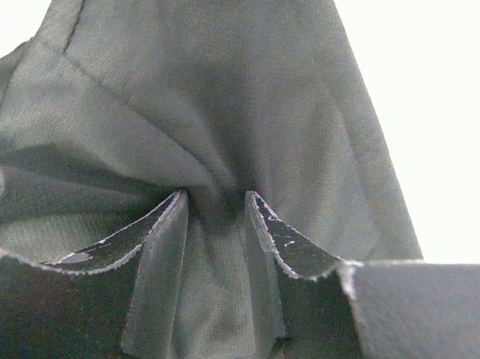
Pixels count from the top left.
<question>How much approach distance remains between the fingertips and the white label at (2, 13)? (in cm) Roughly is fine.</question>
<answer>2 cm</answer>
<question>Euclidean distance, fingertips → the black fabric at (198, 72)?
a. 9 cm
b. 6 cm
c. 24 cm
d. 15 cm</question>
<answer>b</answer>
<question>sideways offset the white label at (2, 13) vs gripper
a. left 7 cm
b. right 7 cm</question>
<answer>a</answer>
